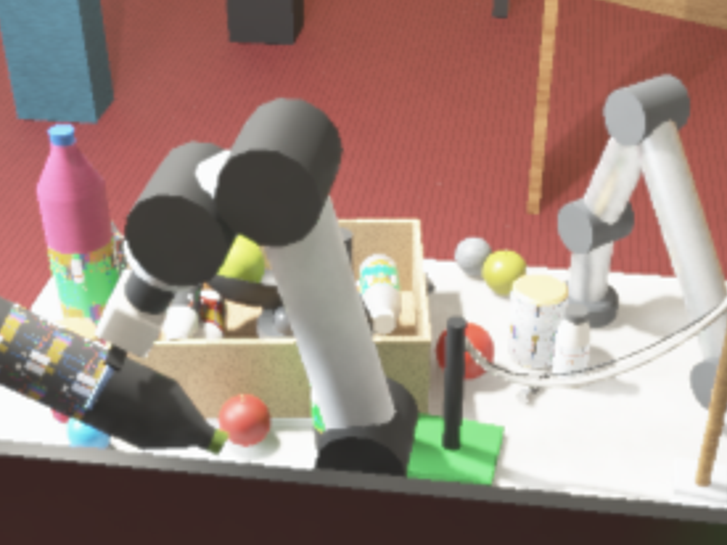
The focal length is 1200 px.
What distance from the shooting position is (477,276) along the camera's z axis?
1832 mm

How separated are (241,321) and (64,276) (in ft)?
0.853

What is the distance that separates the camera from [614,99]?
59.54 inches

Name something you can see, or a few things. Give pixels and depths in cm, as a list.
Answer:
- can [535, 318]: 158.4 cm
- bottle [75, 377]: 126.8 cm

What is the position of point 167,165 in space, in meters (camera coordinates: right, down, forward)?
(-0.186, -0.100, 1.158)

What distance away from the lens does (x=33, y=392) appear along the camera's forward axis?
4.170 feet

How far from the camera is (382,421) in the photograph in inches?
49.00

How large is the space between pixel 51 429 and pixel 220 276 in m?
0.294

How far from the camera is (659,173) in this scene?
1496mm

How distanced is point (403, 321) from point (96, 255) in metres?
0.438

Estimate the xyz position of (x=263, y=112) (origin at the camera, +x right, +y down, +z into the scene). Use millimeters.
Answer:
(-94, -148, 1143)

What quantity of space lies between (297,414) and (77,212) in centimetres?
38.4

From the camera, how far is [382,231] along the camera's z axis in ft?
5.706

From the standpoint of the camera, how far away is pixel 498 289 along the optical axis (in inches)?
69.38

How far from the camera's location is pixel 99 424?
1289mm
